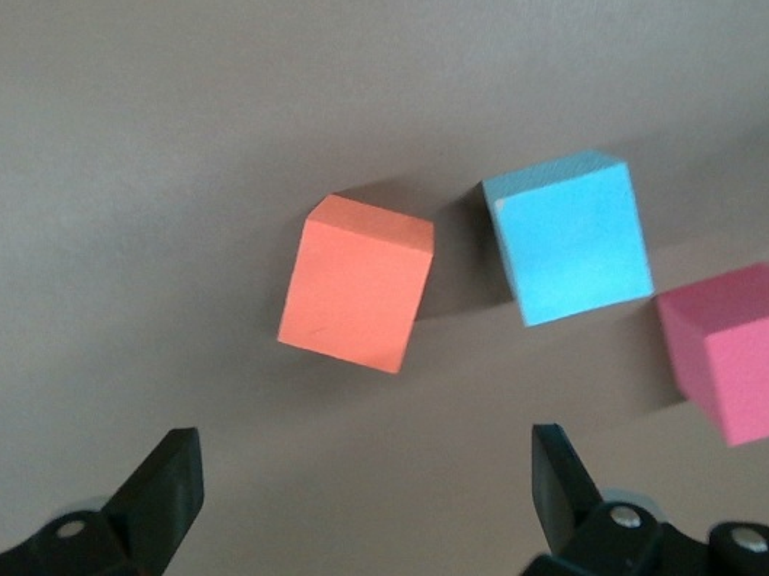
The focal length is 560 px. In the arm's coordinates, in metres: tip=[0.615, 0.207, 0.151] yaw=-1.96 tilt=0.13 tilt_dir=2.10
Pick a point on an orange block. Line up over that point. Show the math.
Orange block: pixel (359, 284)
Going straight down, the gripper lands at: (395, 314)
Error right in the picture ≈ -0.016 m
Error up in the picture ≈ 0.014 m
Picture right, in the arm's axes = (cos(yaw), sin(yaw)) = (cos(-1.96), sin(-1.96)) = (-0.379, -0.925)
Picture up, in the arm's axes = (-sin(yaw), cos(yaw)) = (0.925, -0.379)
Move = error right * picture right + error up * picture up = -0.016 * (-0.379, -0.925) + 0.014 * (0.925, -0.379) = (0.019, 0.009) m
Goal = tip + move = (0.615, 0.207) + (0.019, 0.009) = (0.634, 0.216) m
Length of the move = sqrt(0.019^2 + 0.009^2) = 0.021 m
Lined up to begin with (within 0.02 m)? 0.021 >= 0.02, so no
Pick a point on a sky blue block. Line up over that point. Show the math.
Sky blue block: pixel (572, 237)
Going straight down, the gripper lands at: (395, 314)
Error right in the picture ≈ 0.078 m
Error up in the picture ≈ 0.035 m
Picture right, in the arm's axes = (cos(yaw), sin(yaw)) = (cos(-1.96), sin(-1.96)) = (-0.379, -0.925)
Picture up, in the arm's axes = (-sin(yaw), cos(yaw)) = (0.925, -0.379)
Move = error right * picture right + error up * picture up = 0.078 * (-0.379, -0.925) + 0.035 * (0.925, -0.379) = (0.003, -0.085) m
Goal = tip + move = (0.615, 0.207) + (0.003, -0.085) = (0.618, 0.122) m
Length of the move = sqrt(0.003^2 + (-0.085)^2) = 0.085 m
Lined up to begin with (within 0.02 m)? 0.085 >= 0.02, so no
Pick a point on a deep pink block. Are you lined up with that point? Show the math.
Deep pink block: pixel (761, 349)
Going straight down, the gripper lands at: (395, 314)
Error right in the picture ≈ 0.165 m
Error up in the picture ≈ -0.017 m
Picture right, in the arm's axes = (cos(yaw), sin(yaw)) = (cos(-1.96), sin(-1.96)) = (-0.379, -0.925)
Picture up, in the arm's axes = (-sin(yaw), cos(yaw)) = (0.925, -0.379)
Move = error right * picture right + error up * picture up = 0.165 * (-0.379, -0.925) + (-0.017) * (0.925, -0.379) = (-0.078, -0.146) m
Goal = tip + move = (0.615, 0.207) + (-0.078, -0.146) = (0.537, 0.061) m
Length of the move = sqrt((-0.078)^2 + (-0.146)^2) = 0.166 m
Lined up (within 0.02 m)? 0.166 >= 0.02, so no
